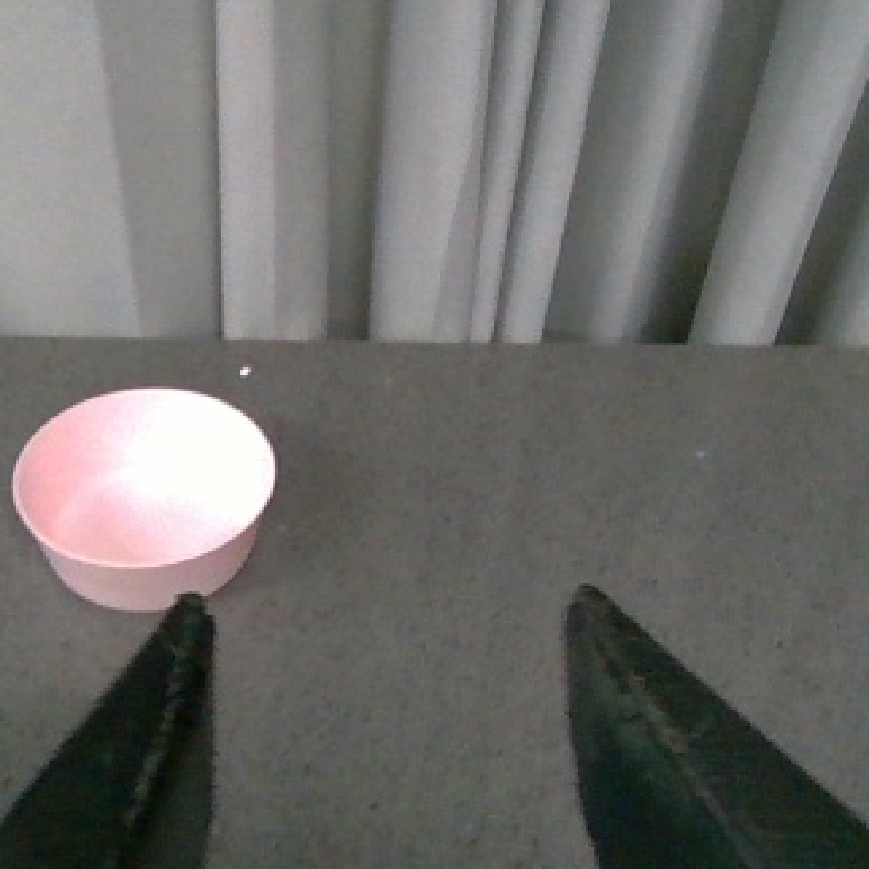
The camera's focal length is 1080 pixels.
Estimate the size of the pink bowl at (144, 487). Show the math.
Actual size ≈ 11.4 cm
Edges: (14, 500), (265, 500)
Size in the image = 265 - 14 = 251 px
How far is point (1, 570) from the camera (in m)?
0.506
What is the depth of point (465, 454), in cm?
58.4
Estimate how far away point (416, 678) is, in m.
0.459
